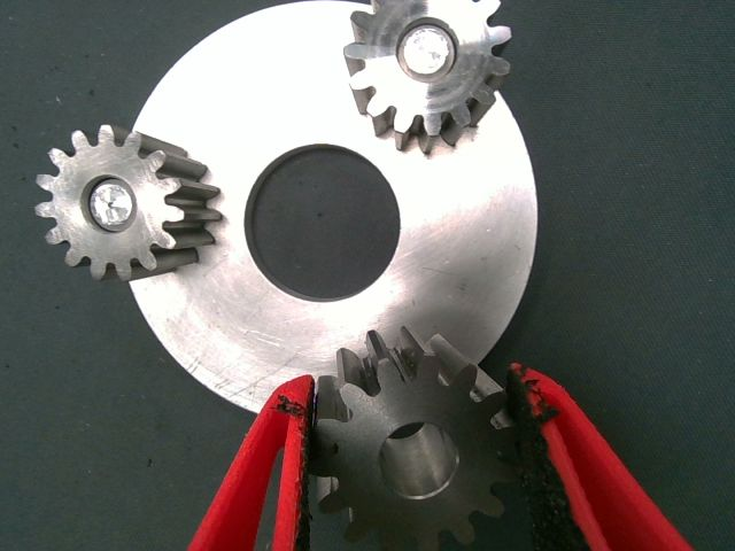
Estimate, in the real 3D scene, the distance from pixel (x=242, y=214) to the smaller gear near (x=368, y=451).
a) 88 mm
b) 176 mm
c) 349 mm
a
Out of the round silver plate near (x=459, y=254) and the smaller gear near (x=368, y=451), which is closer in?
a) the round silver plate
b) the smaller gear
b
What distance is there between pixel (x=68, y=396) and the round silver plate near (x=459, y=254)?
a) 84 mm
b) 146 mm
b
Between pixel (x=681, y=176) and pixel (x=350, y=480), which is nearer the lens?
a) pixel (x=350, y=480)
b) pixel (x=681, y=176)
a
